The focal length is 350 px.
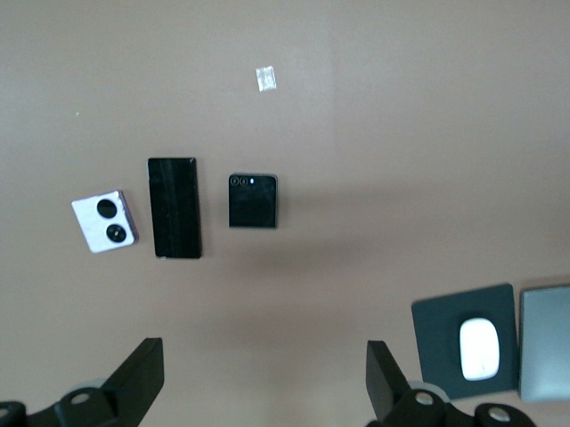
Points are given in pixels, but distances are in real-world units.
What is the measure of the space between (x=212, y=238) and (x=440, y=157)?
0.365 metres

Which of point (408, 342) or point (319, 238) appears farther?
point (408, 342)

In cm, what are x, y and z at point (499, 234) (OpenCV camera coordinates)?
(32.5, 2.6, 52.7)

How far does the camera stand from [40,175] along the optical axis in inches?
20.70

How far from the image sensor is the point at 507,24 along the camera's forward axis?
1.489 feet

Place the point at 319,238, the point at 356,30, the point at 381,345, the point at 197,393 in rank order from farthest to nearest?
the point at 197,393, the point at 319,238, the point at 356,30, the point at 381,345

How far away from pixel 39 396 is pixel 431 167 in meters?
0.785

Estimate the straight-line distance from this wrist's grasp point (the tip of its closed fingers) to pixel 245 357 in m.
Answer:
0.470

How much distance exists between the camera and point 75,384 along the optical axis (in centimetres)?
61.8

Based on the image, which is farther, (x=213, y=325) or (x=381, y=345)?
(x=213, y=325)

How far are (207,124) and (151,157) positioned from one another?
9.6 centimetres

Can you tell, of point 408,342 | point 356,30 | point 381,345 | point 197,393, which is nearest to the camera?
point 381,345

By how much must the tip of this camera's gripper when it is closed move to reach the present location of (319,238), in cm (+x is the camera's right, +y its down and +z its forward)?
(5.9, -2.9, 37.3)

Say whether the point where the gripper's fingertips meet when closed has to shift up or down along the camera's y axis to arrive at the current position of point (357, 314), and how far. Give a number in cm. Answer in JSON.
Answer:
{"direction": "down", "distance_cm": 9.8}

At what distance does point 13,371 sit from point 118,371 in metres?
0.691

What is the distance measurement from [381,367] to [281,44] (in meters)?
0.453

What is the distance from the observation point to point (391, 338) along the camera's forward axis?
57.6cm

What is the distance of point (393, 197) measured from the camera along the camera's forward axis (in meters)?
0.518

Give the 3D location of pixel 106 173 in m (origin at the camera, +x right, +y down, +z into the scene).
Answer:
(-0.276, -0.068, 0.522)

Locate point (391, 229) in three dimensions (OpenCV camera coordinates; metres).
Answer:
(0.159, 0.018, 0.530)

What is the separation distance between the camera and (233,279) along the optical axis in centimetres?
55.9

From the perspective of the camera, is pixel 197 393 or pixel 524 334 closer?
pixel 524 334

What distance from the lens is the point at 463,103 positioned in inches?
18.94

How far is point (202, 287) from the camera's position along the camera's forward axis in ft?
1.852

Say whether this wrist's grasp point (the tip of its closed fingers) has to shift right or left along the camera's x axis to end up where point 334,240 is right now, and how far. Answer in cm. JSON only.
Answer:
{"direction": "right", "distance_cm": 8.3}

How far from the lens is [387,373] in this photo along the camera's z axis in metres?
0.120

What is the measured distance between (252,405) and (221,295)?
0.725 ft
